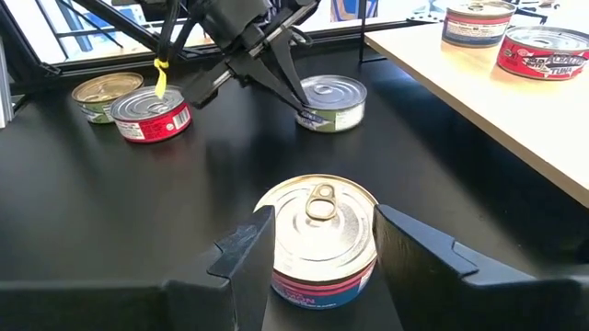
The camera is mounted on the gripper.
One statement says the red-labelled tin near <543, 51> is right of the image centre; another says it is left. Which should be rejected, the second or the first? the second
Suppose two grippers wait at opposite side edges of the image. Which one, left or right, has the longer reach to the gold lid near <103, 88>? right
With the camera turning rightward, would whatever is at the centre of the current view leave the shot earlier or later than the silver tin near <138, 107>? later
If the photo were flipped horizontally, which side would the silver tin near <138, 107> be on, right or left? right
